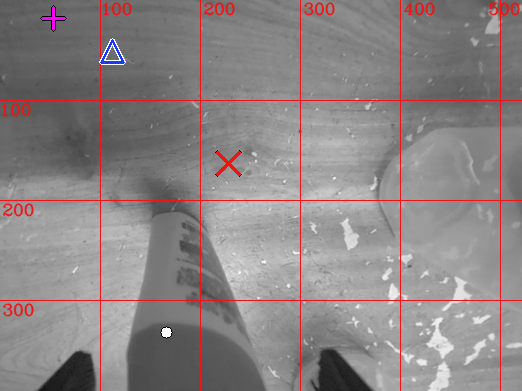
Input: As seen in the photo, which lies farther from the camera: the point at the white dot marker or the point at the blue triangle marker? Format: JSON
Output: {"estimate": "point at the blue triangle marker"}
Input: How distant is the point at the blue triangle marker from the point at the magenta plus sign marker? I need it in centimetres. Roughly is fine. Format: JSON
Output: {"estimate_cm": 3}
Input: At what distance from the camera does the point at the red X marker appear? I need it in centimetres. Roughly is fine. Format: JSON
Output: {"estimate_cm": 17}
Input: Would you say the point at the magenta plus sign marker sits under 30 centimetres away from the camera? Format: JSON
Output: {"estimate": true}
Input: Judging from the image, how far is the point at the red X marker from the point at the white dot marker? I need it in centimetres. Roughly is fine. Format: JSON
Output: {"estimate_cm": 11}
